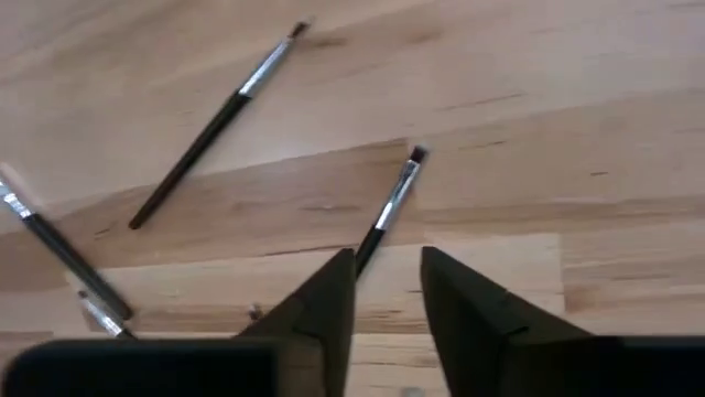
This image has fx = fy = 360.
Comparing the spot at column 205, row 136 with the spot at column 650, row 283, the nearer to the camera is the spot at column 650, row 283.
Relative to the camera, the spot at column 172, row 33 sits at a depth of 0.16 m.
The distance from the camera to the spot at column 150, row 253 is 0.20 m.
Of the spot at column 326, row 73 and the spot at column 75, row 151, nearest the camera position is the spot at column 326, row 73.
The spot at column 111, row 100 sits 0.18 m from the camera.
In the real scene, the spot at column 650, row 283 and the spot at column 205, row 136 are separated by 0.19 m, point to point.
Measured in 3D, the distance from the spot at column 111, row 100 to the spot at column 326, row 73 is 0.12 m.
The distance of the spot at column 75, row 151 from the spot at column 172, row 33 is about 0.10 m.
